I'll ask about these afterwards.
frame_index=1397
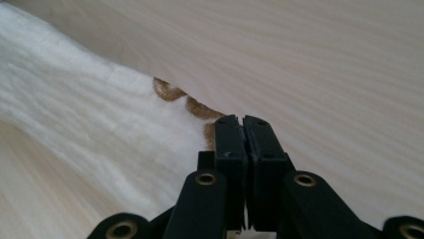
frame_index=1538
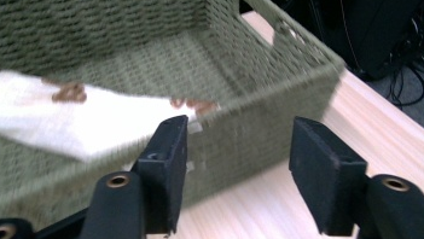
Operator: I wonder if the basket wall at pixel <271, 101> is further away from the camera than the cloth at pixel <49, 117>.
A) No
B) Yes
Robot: A
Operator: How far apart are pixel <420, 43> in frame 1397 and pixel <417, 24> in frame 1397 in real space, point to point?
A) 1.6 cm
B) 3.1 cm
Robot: B
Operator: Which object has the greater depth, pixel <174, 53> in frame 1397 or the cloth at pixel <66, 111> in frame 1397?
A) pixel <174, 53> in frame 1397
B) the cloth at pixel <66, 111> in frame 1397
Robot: A
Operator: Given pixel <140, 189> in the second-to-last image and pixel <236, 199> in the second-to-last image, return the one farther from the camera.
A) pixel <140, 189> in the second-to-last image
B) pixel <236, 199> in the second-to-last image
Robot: A
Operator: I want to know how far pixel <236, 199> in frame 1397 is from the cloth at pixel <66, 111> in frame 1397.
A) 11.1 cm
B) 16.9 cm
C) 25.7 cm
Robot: A
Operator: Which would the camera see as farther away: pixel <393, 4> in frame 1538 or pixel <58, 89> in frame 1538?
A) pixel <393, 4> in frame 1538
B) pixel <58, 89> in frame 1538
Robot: A
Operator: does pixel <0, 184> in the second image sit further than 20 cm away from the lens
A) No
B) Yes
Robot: B
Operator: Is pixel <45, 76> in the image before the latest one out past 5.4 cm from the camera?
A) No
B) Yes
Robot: B
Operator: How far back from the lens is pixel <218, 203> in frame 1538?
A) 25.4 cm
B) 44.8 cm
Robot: A
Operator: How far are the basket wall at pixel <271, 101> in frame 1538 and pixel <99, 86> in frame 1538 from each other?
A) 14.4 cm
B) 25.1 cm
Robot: B
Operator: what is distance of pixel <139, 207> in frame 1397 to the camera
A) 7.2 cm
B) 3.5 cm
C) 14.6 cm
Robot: C
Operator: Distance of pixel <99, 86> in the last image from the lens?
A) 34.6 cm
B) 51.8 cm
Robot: A
